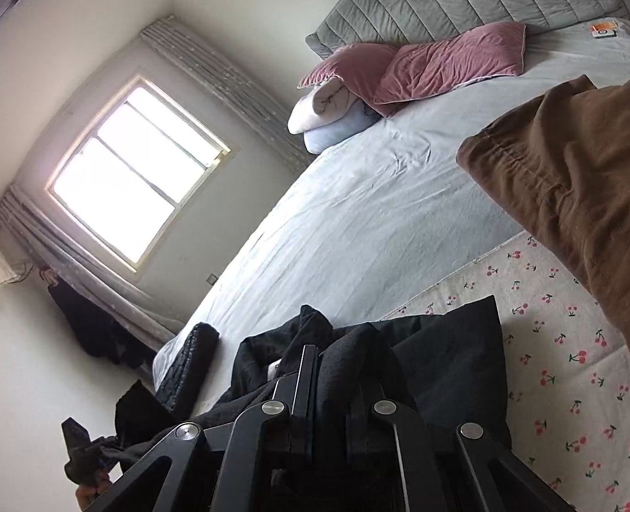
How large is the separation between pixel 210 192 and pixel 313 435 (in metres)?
2.350

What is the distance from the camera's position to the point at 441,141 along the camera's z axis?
0.590 meters

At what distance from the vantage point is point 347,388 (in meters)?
0.085

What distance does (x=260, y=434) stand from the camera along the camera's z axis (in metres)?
0.061

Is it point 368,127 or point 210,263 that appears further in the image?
point 210,263

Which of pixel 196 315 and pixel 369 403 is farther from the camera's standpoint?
pixel 196 315

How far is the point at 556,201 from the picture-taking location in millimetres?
210

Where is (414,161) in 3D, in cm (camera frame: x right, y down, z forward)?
(23.9, -23.5, 62.8)

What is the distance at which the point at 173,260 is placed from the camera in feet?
6.820

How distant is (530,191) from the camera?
9.76 inches

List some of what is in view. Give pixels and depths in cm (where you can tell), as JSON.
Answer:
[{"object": "brown garment", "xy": [602, 198]}, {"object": "black garment", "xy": [448, 362], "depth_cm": 21.1}]

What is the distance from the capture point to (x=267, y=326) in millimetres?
620

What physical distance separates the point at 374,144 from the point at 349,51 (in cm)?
62.1

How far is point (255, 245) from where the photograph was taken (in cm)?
122.1

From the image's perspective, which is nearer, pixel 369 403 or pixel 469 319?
pixel 369 403

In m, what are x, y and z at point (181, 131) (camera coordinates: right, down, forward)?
(-1.182, -1.117, 2.101)

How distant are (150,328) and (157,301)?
27.9 cm

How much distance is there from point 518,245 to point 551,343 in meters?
0.136
